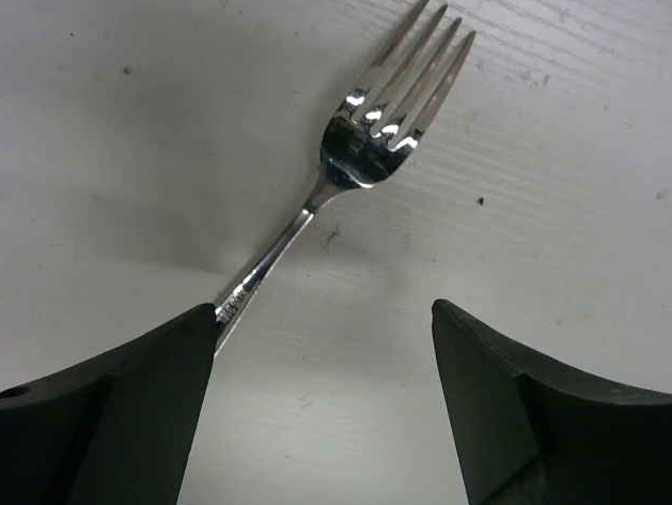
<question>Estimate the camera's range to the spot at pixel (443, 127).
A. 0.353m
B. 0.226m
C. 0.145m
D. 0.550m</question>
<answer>C</answer>
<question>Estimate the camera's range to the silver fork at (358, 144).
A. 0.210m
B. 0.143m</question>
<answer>B</answer>
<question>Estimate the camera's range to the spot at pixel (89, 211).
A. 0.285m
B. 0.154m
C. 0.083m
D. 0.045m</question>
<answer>B</answer>
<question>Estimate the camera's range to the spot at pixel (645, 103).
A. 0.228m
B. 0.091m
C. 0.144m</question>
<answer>C</answer>
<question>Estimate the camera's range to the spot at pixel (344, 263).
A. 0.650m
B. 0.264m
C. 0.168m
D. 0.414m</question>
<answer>C</answer>
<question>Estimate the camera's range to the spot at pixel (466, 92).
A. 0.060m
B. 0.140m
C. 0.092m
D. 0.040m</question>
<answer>B</answer>
